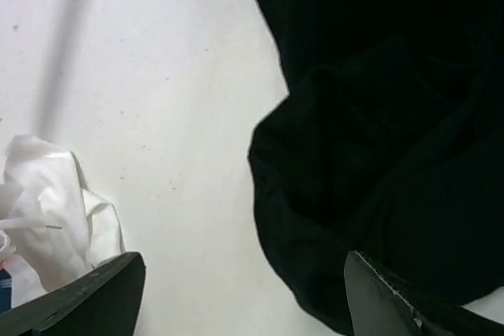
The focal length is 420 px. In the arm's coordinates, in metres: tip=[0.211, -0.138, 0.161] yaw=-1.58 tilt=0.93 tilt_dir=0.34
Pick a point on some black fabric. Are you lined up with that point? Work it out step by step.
Black fabric: pixel (384, 158)
Going straight down, the gripper lands at: (306, 242)
Gap right in the picture ≈ 0.030 m
Gap up in the picture ≈ 0.047 m
Picture right, in the arm's axes = (cos(yaw), sin(yaw)) = (cos(-1.58), sin(-1.58)) = (-0.009, -1.000)
Picture up, in the arm's axes = (-sin(yaw), cos(yaw)) = (1.000, -0.009)
Move = gap right · picture right + gap up · picture up = 0.030 · (-0.009, -1.000) + 0.047 · (1.000, -0.009) = (0.047, -0.030) m
Target = tip + move = (0.211, -0.138) + (0.047, -0.030) = (0.258, -0.168) m
Distance to move = √(0.047² + (-0.030)²) = 0.056 m
Lined up (within 0.02 m)? 0.056 ≥ 0.02, so no
